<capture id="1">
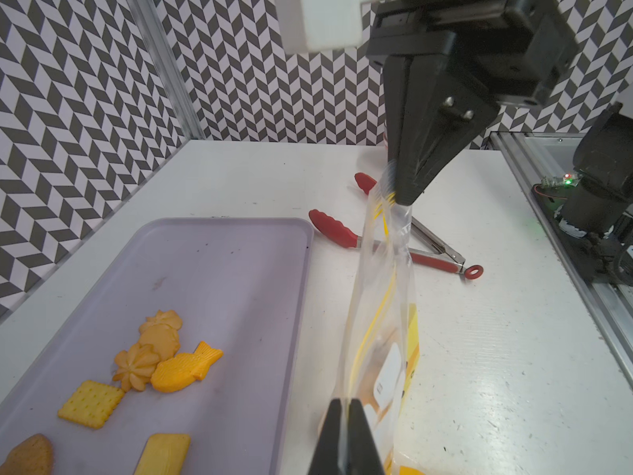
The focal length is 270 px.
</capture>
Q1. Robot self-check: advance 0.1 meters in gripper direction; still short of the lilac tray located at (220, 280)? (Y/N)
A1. Y

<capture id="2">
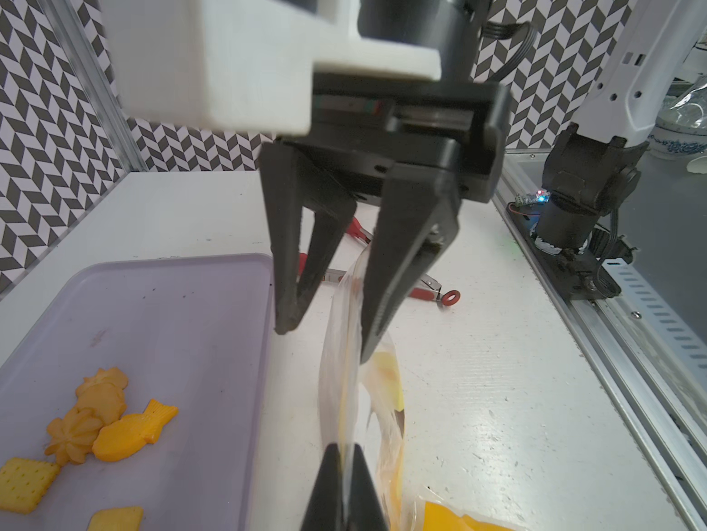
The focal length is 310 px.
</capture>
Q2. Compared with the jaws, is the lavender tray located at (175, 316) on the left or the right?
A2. left

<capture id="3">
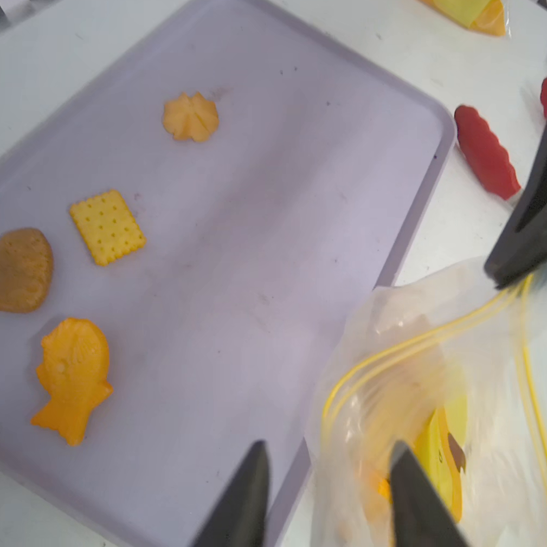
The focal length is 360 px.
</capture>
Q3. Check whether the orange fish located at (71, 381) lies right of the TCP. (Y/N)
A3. N

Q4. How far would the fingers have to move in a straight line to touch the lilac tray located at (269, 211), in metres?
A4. 0.214

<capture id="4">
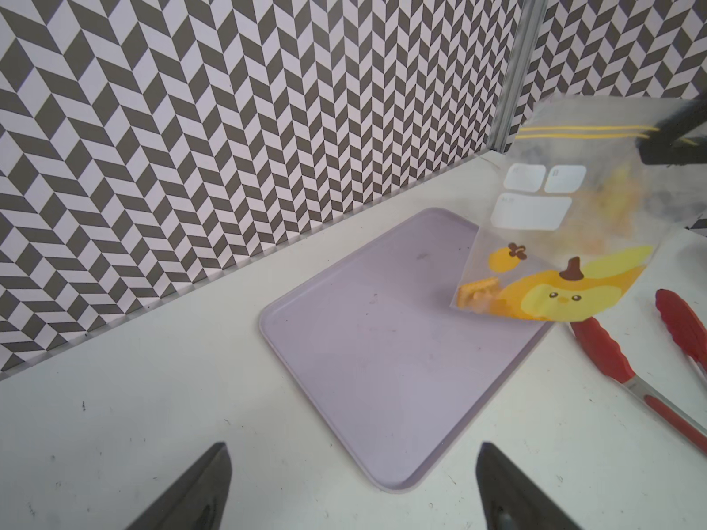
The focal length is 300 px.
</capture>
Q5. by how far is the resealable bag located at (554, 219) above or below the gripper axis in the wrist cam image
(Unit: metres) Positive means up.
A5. 0.011

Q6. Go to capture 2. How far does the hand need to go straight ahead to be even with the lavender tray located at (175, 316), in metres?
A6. 0.236

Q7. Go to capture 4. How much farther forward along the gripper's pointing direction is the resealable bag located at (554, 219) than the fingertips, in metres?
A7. 0.196

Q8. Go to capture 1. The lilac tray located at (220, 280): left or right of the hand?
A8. left

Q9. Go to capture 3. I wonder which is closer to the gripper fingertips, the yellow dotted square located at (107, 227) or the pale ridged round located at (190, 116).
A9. yellow dotted square

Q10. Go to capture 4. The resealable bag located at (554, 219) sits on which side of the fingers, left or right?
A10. right

